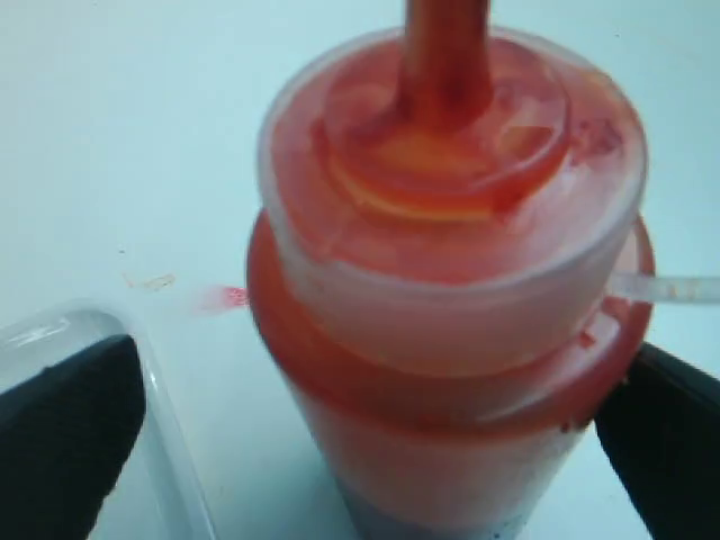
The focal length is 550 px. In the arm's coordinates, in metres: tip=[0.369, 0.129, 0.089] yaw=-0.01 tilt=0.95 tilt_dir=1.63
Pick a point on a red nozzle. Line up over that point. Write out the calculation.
Red nozzle: at (447, 57)
Spot straight below the gripper: (367, 404)
Gap right in the image ≈ 0.013 m
Gap up in the image ≈ 0.019 m
Image right, in the arm's axes = (cos(yaw), sin(yaw)) = (cos(-0.01), sin(-0.01)) = (1.000, -0.010)
Image up, in the arm's axes = (-sin(yaw), cos(yaw)) = (0.010, 1.000)
Move = gap right × image right + gap up × image up = 0.013 × (1.000, -0.010) + 0.019 × (0.010, 1.000) = (0.013, 0.019) m
Goal = tip + move = (0.369, 0.129) + (0.013, 0.019) = (0.382, 0.148) m
Length of the move = √(0.013² + 0.019²) = 0.023 m
Lined up before moving (within 0.02 m)? 0.023 ≥ 0.02, so no
